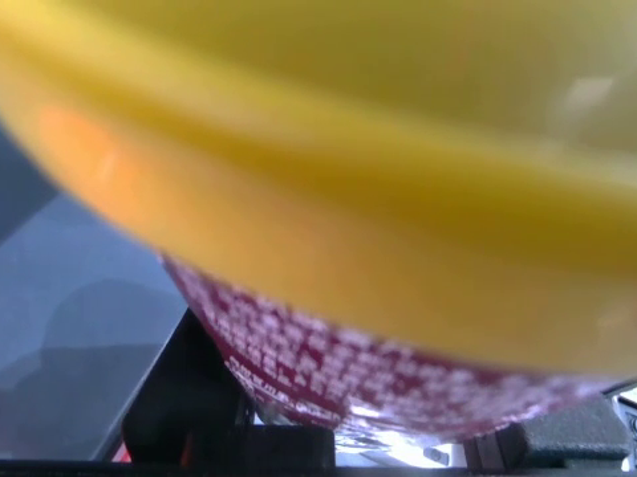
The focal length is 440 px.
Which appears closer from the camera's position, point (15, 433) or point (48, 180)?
point (15, 433)

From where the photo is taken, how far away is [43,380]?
0.777 feet

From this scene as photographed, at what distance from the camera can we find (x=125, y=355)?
25.8 centimetres

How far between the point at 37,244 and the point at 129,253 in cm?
5.8

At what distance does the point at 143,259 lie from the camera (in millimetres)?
305

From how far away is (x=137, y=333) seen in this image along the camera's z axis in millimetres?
269

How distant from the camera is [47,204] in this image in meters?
0.310

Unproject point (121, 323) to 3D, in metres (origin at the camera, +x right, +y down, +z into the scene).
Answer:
(-0.124, 0.054, 0.270)

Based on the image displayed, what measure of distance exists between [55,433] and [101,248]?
12.4 cm

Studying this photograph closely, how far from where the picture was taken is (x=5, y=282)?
266 millimetres

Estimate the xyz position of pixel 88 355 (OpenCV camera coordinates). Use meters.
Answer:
(-0.136, 0.069, 0.252)

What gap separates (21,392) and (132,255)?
10.7 centimetres

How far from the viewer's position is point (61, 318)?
0.262m

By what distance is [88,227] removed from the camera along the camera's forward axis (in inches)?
12.11

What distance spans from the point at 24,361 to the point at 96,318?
0.043m

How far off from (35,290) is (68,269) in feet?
0.076

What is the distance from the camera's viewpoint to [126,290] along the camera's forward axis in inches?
11.23

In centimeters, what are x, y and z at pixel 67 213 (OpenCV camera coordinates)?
(-18.2, -1.8, 31.0)

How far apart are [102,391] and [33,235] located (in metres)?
0.125

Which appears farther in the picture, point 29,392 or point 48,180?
point 48,180
